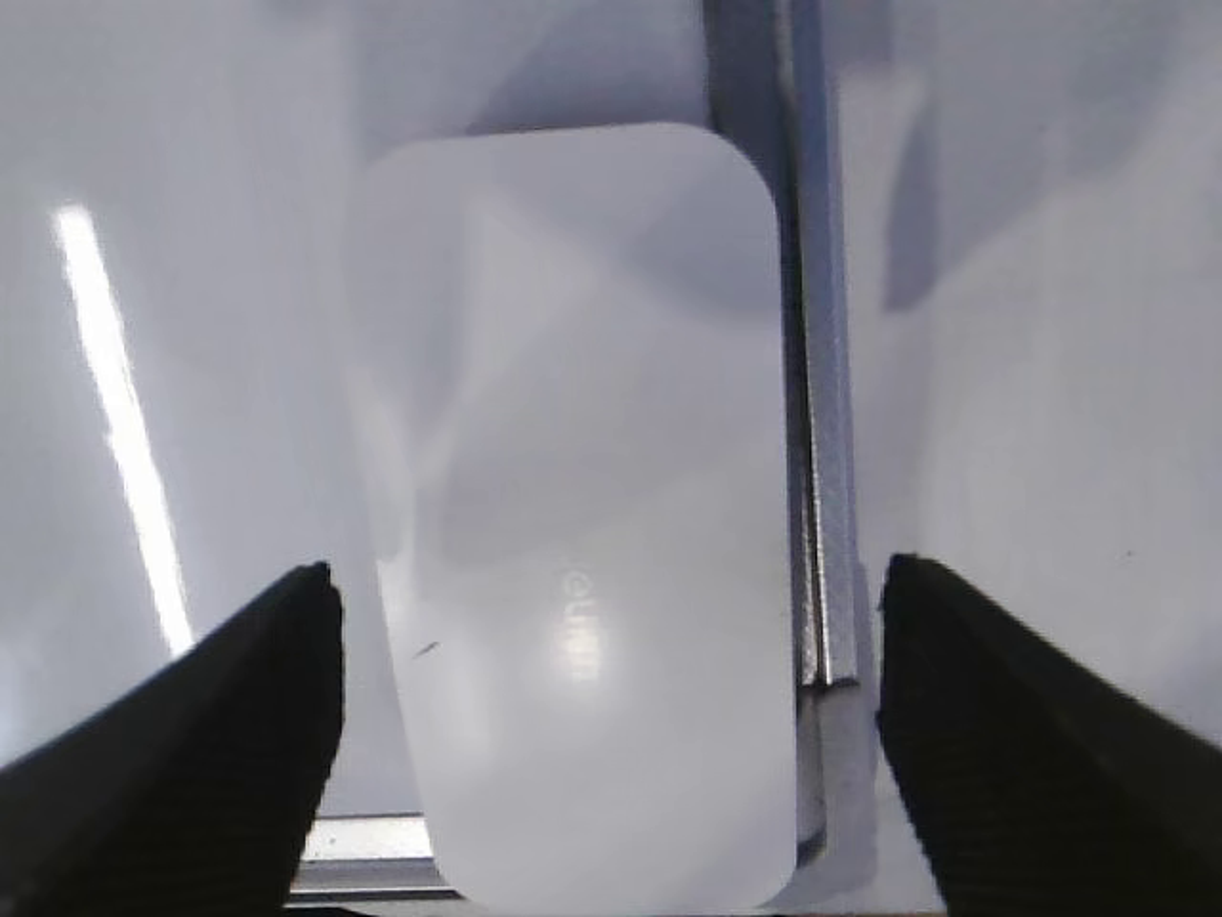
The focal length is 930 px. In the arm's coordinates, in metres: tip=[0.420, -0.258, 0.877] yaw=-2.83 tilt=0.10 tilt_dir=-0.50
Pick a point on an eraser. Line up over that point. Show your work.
Eraser: pixel (573, 514)
Spot straight below the gripper: (611, 560)
Error right in the image ~ -0.006 m
Error up in the image ~ 0.007 m
Image right, in the arm's axes = (cos(yaw), sin(yaw)) = (cos(-2.83), sin(-2.83)) = (-0.952, -0.307)
Image up, in the arm's axes = (-sin(yaw), cos(yaw)) = (0.307, -0.952)
Move = error right * image right + error up * image up = -0.006 * (-0.952, -0.307) + 0.007 * (0.307, -0.952) = (0.008, -0.005) m
Target = tip + move = (0.420, -0.258) + (0.008, -0.005) = (0.428, -0.263) m
Distance to move = sqrt(0.008**2 + (-0.005)**2) = 0.009 m
Already lined up (within 0.02 m)? 0.009 < 0.02, so yes
